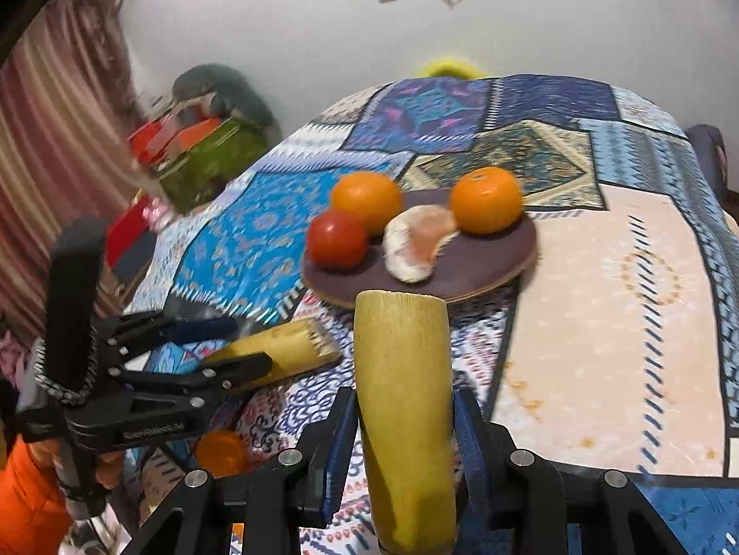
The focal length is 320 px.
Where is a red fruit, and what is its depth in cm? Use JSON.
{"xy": [335, 236], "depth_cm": 22.9}
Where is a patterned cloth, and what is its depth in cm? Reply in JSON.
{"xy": [604, 359], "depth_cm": 16.7}
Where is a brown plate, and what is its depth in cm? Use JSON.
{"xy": [473, 264], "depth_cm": 23.2}
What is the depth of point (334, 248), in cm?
23.1
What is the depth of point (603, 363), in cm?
16.6
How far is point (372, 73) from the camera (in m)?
1.020
